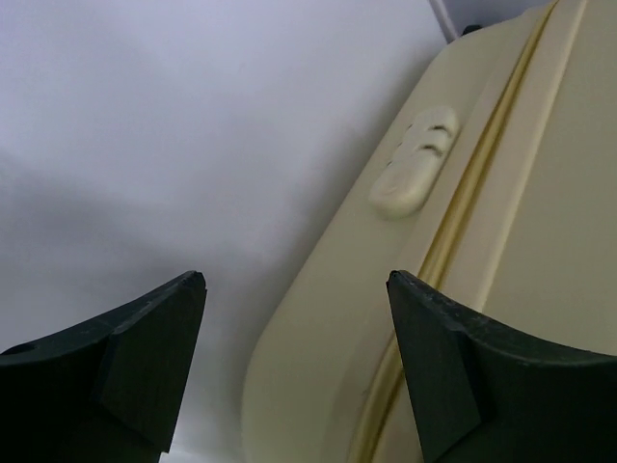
1. Camera-to-point (73, 94) range?
[A] 27.3 cm
[B] 16.1 cm
[B]
2. Camera-to-point (236, 127) range?
[A] 22.2 cm
[B] 34.9 cm
[A]
3. Camera-to-point (46, 217) range?
[A] 44.5 cm
[B] 26.5 cm
[C] 15.8 cm
[C]
4. Camera-to-point (460, 416) range?
[A] 8.0 cm
[B] 3.7 cm
[C] 5.5 cm
[A]
